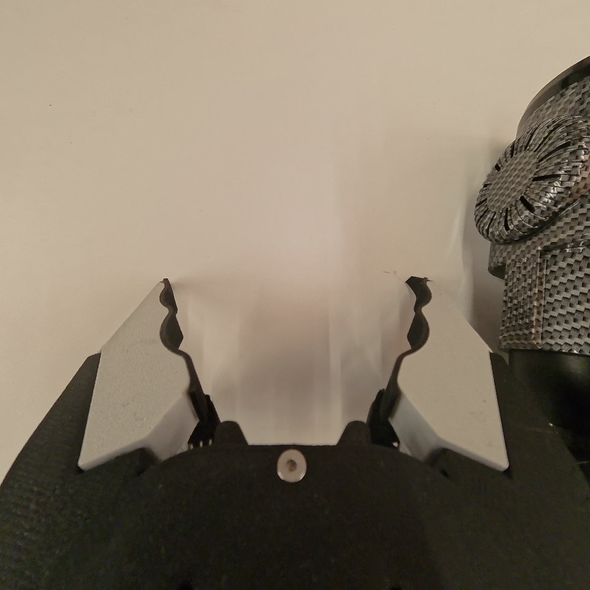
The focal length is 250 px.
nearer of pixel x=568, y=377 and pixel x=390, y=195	pixel x=568, y=377
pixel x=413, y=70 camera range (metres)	0.165
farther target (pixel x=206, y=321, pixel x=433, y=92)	pixel x=433, y=92
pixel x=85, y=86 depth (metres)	0.167
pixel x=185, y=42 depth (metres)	0.172
